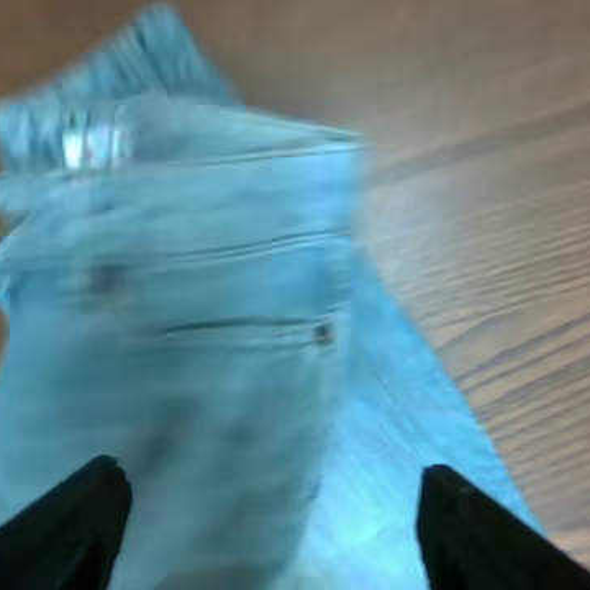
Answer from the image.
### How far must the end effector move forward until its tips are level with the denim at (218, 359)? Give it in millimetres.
About 156 millimetres.

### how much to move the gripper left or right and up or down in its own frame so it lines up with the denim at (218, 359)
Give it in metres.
Left by 0.027 metres, down by 0.074 metres.

